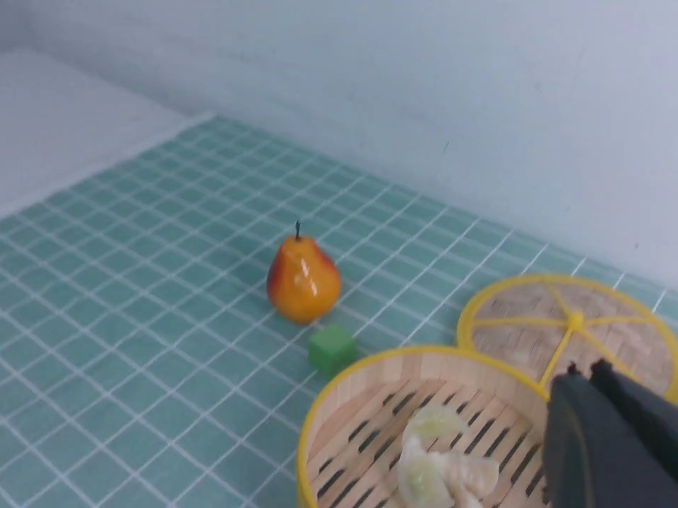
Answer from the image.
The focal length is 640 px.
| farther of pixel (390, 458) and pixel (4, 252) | Pixel (4, 252) |
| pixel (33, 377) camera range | 62.9 centimeters |
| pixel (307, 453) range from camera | 47.6 centimeters |
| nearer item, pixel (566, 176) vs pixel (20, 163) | Pixel (566, 176) |
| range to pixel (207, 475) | 53.6 centimeters |
